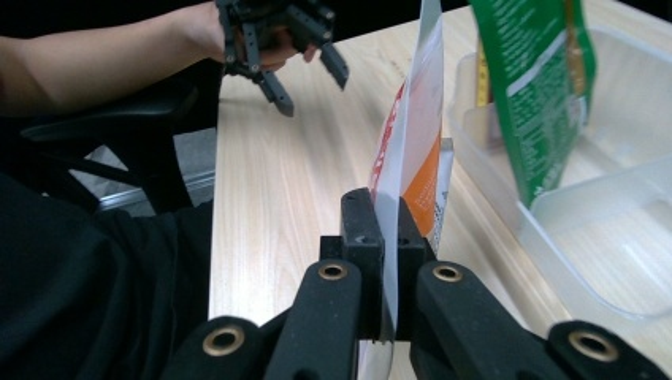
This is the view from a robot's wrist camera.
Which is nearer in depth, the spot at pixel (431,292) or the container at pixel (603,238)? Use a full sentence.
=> In the depth comparison of the spot at pixel (431,292) and the container at pixel (603,238), the closer one is the spot at pixel (431,292).
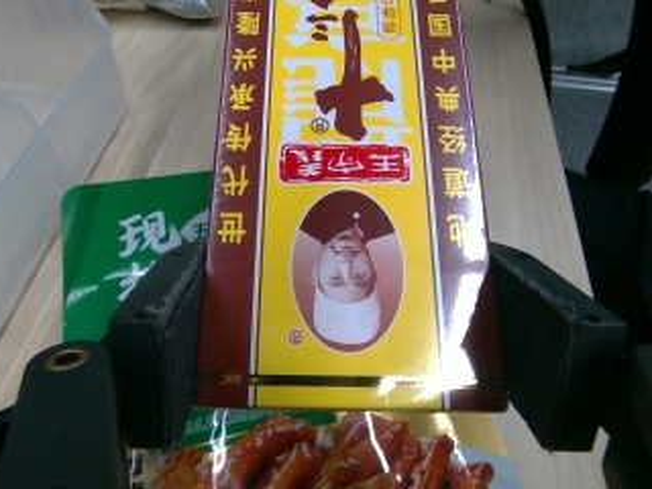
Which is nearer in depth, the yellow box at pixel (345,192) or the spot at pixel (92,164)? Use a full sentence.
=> In the depth comparison of the yellow box at pixel (345,192) and the spot at pixel (92,164), the closer one is the yellow box at pixel (345,192).
